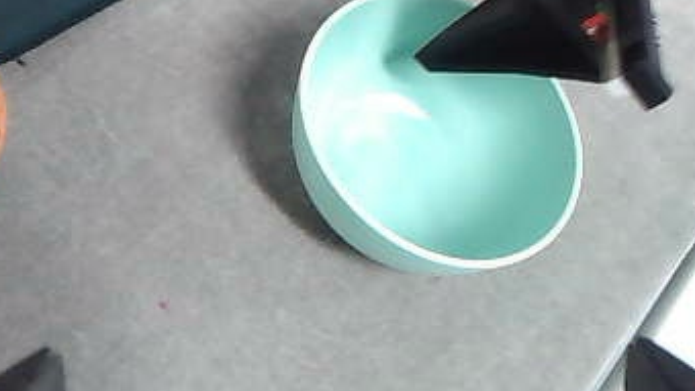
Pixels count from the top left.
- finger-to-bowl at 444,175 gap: 0.29 m
